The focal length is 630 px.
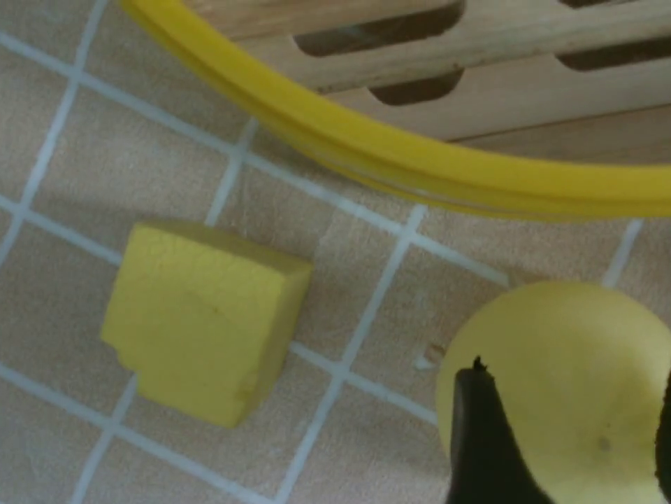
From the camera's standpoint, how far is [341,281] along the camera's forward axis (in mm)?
176

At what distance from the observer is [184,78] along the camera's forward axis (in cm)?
18.3

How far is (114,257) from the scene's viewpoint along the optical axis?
190mm

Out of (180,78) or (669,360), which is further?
(180,78)

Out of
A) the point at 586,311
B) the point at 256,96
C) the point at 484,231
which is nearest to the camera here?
the point at 256,96

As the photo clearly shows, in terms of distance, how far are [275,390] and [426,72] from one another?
3.80 inches

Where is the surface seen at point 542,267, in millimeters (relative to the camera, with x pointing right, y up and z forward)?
(54, -4, 167)

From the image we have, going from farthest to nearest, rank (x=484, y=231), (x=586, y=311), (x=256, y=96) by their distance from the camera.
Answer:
1. (x=484, y=231)
2. (x=586, y=311)
3. (x=256, y=96)

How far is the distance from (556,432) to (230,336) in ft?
0.241

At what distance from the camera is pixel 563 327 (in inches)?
5.39

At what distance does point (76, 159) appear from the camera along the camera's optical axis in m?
0.191

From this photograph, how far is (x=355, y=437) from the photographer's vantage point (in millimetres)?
177

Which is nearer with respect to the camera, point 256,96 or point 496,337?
point 256,96

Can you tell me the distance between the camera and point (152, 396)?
148mm

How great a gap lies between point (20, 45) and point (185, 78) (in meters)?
0.054

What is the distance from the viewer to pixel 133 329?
0.486ft

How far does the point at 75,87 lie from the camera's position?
19.0 centimetres

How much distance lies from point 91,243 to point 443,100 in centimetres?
11.4

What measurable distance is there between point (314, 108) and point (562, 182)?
0.043m

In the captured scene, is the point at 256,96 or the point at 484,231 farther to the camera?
the point at 484,231

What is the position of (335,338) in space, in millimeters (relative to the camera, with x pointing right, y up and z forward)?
(0, -24, 176)

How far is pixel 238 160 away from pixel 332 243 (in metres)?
0.036

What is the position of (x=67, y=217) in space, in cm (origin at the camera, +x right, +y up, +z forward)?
(-8.1, 1.0, 19.2)
